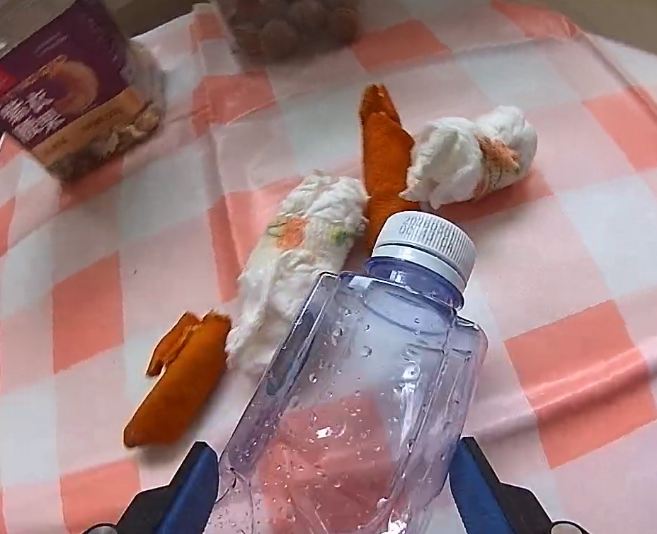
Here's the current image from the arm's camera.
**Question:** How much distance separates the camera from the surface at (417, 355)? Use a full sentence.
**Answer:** The surface at (417, 355) appears at a camera distance of 0.107 m.

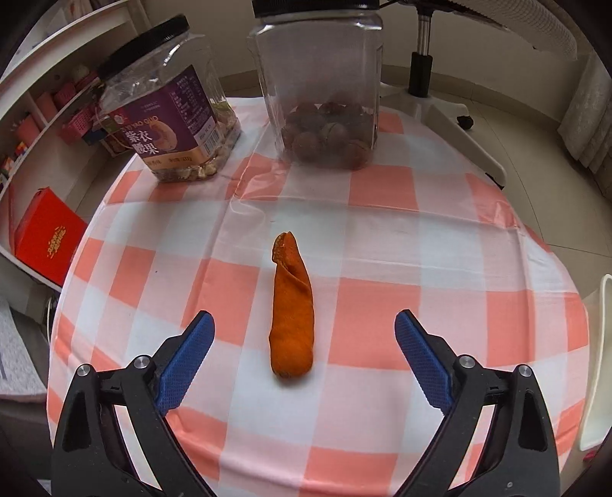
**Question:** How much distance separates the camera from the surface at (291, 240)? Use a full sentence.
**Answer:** The surface at (291, 240) appears at a camera distance of 0.146 m.

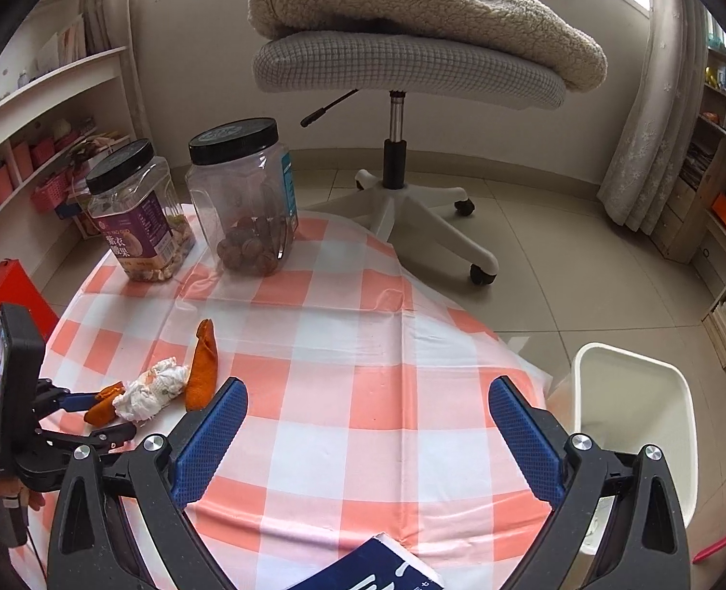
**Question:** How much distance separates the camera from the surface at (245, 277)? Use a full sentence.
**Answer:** The surface at (245, 277) appears at a camera distance of 0.319 m.

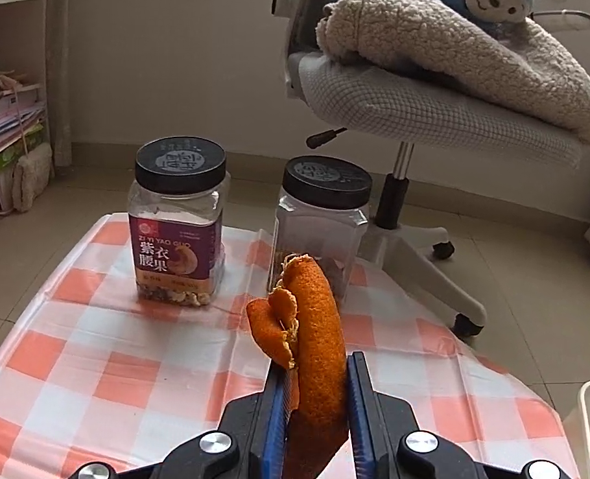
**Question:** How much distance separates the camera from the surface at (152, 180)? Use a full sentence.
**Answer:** The surface at (152, 180) appears at a camera distance of 0.353 m.

